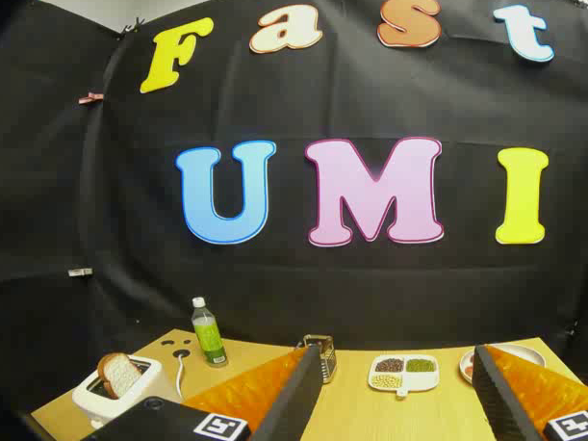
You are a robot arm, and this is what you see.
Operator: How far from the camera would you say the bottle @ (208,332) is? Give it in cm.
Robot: 74.3 centimeters.
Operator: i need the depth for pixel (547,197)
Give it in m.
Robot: 0.665 meters.
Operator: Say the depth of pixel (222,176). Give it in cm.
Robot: 92.4 centimeters.
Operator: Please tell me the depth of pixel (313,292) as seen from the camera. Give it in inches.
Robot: 34.3 inches.
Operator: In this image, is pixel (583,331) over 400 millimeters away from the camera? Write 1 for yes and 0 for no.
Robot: 1
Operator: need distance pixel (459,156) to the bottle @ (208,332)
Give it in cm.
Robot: 83.6 centimeters.
